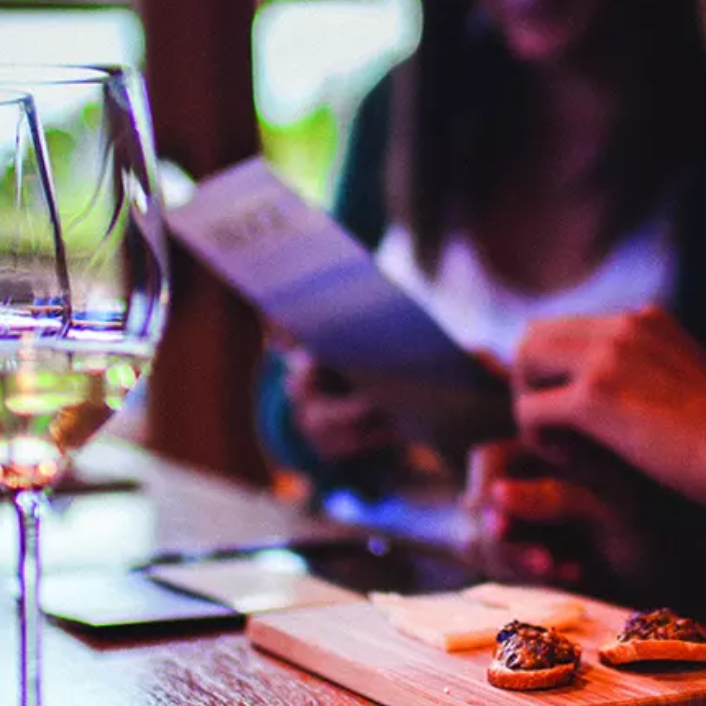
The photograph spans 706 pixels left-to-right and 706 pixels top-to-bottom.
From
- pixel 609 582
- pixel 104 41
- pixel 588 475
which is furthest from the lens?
pixel 104 41

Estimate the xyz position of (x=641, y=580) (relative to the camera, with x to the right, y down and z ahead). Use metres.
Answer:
(0.19, 0.15, 1.08)

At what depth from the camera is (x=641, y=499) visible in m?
1.38

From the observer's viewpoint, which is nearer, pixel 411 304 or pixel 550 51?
pixel 411 304

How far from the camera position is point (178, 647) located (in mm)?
833

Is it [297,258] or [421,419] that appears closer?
[297,258]

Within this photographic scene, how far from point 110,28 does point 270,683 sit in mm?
2529

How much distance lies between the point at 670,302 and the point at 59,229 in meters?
1.49

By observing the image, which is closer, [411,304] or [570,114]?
[411,304]

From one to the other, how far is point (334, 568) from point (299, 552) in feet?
0.30

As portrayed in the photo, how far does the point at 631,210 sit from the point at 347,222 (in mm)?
510

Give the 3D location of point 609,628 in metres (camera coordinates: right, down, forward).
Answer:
(0.12, 0.13, 0.77)

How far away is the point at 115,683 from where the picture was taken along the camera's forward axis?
2.48 feet

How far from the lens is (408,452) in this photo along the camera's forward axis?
1924 mm

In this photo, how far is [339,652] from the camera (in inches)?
29.2

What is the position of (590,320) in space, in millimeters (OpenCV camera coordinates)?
(190, -26, 1283)

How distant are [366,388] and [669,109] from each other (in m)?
0.85

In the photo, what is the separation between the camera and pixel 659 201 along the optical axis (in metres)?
2.04

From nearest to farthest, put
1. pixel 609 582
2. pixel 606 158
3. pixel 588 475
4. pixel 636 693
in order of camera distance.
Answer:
pixel 636 693 → pixel 609 582 → pixel 588 475 → pixel 606 158

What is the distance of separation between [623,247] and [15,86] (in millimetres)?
1540

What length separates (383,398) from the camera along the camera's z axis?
4.54 feet

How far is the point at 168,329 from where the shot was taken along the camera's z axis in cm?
310

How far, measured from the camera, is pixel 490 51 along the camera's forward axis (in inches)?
87.0
